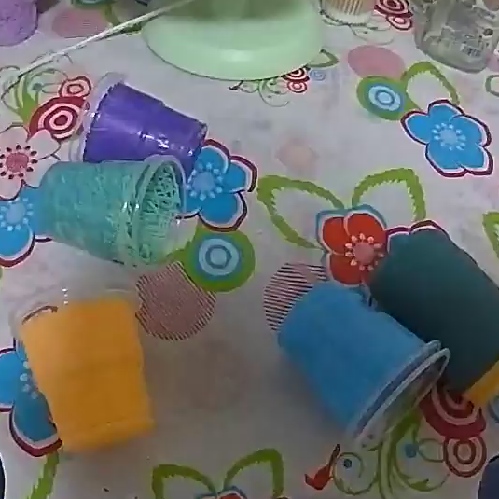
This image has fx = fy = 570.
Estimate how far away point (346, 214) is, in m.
0.410
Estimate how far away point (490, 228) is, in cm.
41.5
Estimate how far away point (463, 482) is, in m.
0.318
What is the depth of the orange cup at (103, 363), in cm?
30.6
